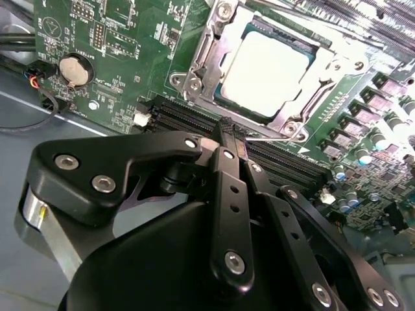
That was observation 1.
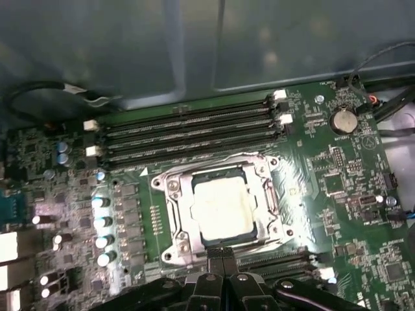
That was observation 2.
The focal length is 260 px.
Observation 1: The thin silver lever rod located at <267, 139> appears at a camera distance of 18cm.
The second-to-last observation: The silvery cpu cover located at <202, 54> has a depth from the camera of 15cm.
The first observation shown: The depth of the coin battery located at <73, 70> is 17cm.
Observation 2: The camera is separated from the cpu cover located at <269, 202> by 20cm.
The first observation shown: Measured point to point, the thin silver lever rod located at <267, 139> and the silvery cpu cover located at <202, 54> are 7cm apart.
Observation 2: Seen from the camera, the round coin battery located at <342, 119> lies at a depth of 21cm.
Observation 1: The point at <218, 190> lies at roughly 9cm from the camera.
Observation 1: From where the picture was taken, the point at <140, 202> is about 10cm away.
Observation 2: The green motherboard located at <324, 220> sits 20cm from the camera.
